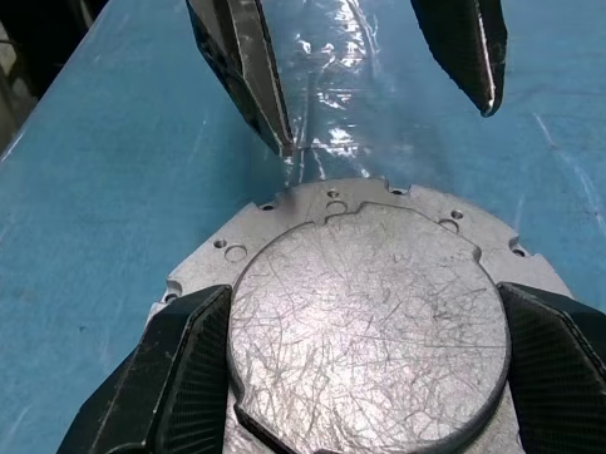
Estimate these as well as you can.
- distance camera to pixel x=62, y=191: 203 millimetres
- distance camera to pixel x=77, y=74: 270 millimetres
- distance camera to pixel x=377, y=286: 100 millimetres
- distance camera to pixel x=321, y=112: 236 millimetres
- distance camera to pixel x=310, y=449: 77 millimetres
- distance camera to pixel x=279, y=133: 111 millimetres
